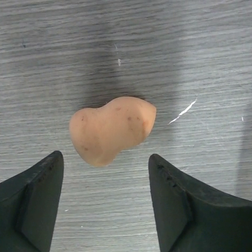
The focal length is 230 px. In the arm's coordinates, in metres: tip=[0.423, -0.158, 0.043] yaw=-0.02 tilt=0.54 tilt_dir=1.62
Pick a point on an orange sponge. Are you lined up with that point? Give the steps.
Orange sponge: at (112, 130)
Spot straight below the gripper: (104, 157)
Gap right in the image ≈ 0.006 m
Gap up in the image ≈ 0.022 m
Image right, in the arm's axes = (cos(yaw), sin(yaw)) = (cos(-0.02), sin(-0.02)) = (1.000, -0.020)
Image up, in the arm's axes = (-sin(yaw), cos(yaw)) = (0.020, 1.000)
Move = gap right × image right + gap up × image up = 0.006 × (1.000, -0.020) + 0.022 × (0.020, 1.000) = (0.006, 0.022) m
Target = tip + move = (0.423, -0.158) + (0.006, 0.022) = (0.429, -0.136) m
Length of the move = √(0.006² + 0.022²) = 0.023 m
Lined up (within 0.02 m)? 0.023 ≥ 0.02, so no
